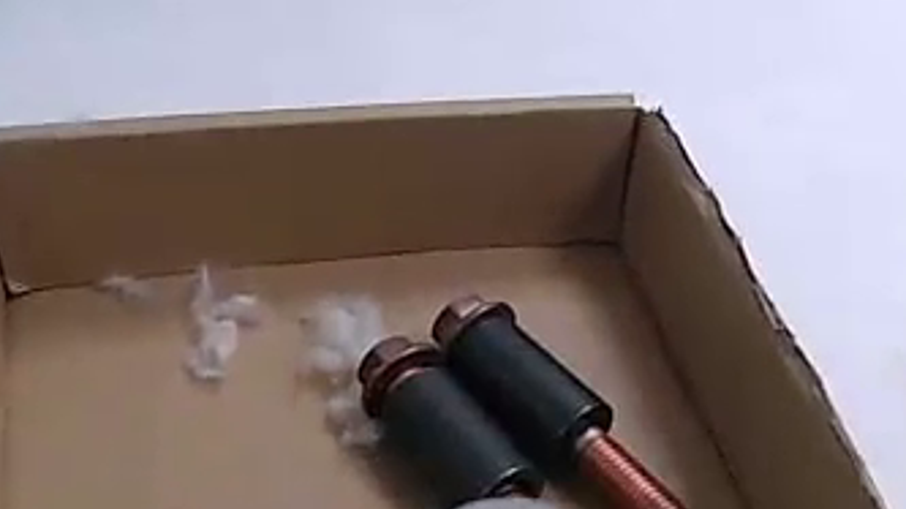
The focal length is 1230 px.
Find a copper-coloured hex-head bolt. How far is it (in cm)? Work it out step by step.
Pixel: (515, 376)
Endpoints: (535, 459), (595, 396)
Span in pixels = sqrt((595 - 535)**2 + (459 - 396)**2) = 87 px
Actual span ~ 1.9 cm
Distance = focal length * actual span / span in pixels = 1230 * 1.9 / 87 = 26.9 cm
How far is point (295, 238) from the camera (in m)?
0.305
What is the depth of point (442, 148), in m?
0.299
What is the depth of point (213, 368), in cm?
28.4
